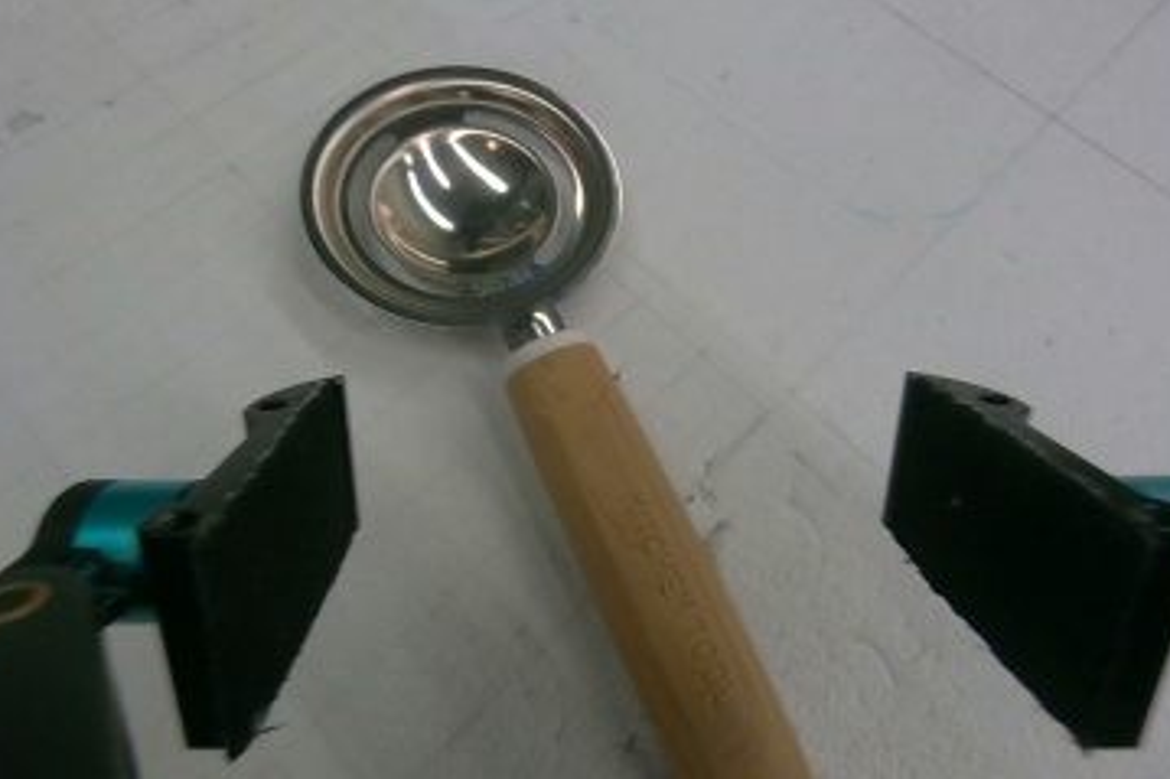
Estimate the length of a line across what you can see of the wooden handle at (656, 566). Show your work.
True span ~ 2.1 cm
Endpoints: (599, 595), (701, 545)
Apparent span = sqrt((701 - 599)**2 + (595 - 545)**2) = 114 px
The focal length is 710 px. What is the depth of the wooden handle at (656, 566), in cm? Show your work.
Depth = focal length * true span / apparent span = 710 * 2.1 / 114 = 13.1 cm
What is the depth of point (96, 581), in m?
0.07
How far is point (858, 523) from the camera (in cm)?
14.8
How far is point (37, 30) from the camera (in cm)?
19.2
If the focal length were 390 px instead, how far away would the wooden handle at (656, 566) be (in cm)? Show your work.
Depth = focal length * true span / apparent span = 390 * 2.1 / 114 = 7.2 cm
